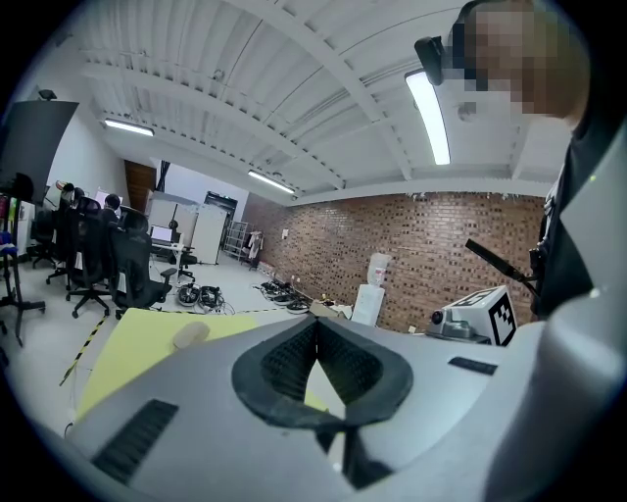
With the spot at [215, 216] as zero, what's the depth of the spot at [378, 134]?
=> Looks like -8.0 feet.
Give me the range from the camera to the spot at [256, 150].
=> Approximately 8.7 feet.
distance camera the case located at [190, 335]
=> Close to 1.2 feet.
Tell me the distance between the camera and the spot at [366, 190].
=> About 9.0 feet.
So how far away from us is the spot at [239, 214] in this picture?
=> I'd say 24.9 feet.
